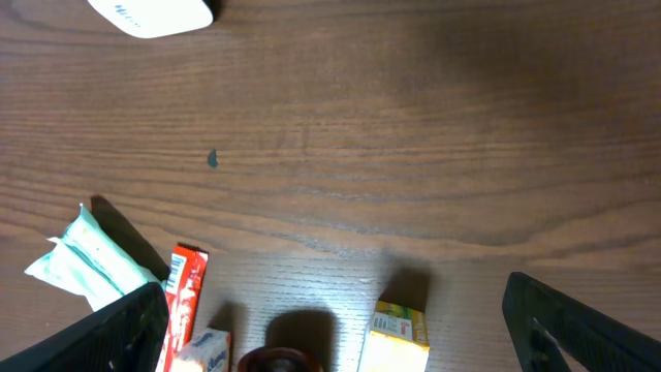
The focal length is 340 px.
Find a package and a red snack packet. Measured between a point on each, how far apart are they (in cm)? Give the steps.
Package: pixel (396, 344), depth ≈ 20.9 cm
Red snack packet: pixel (187, 267), depth ≈ 29.7 cm
Offset in the image plane ≈ 17.0 cm
Depth offset = 29.7 − 20.9 = 8.8 cm
Distance = √(offset in the image plane² + depth offset²) = √(17.0² + 8.8²) = 19.1 cm
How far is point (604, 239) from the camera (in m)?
0.231
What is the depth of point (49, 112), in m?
0.336
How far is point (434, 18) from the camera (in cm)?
25.6
